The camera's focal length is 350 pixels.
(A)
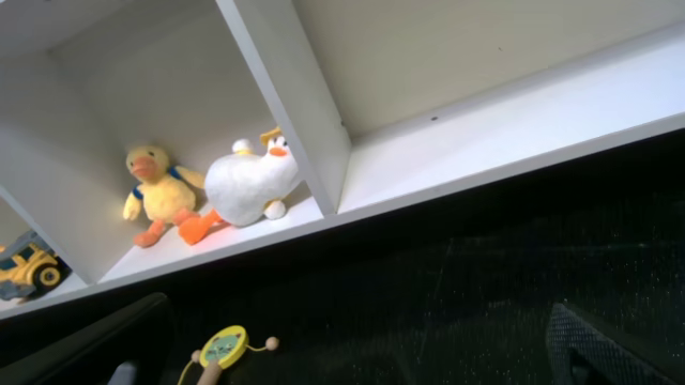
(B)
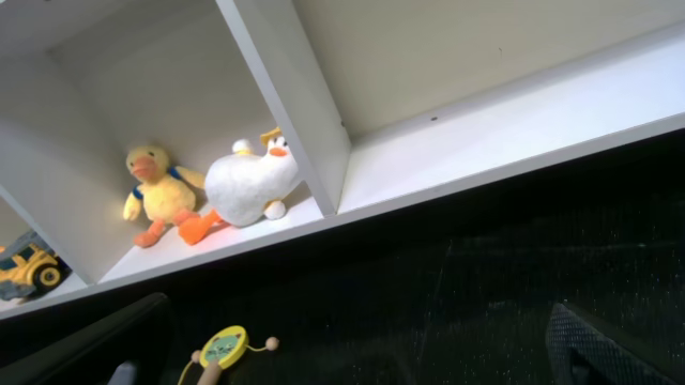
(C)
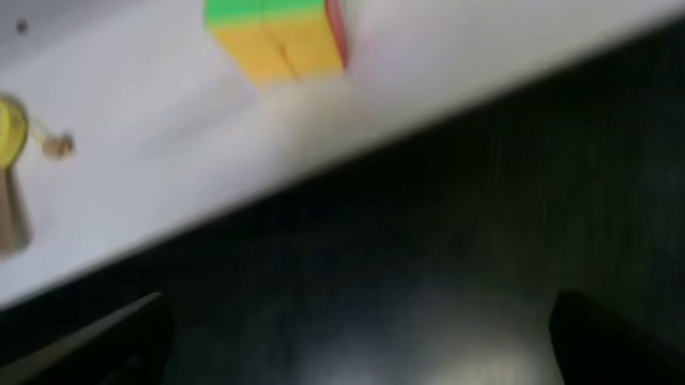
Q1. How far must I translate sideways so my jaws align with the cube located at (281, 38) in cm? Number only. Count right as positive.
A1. -2.8

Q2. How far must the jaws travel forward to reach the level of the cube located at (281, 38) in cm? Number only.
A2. 9.6

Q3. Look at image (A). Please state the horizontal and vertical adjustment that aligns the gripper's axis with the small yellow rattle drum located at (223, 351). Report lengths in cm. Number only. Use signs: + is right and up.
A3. [-11.7, -21.7]

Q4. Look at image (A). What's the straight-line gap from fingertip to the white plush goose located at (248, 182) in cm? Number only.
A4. 26.8

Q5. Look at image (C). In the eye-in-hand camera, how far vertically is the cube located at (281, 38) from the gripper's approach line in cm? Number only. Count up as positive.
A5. +6.5

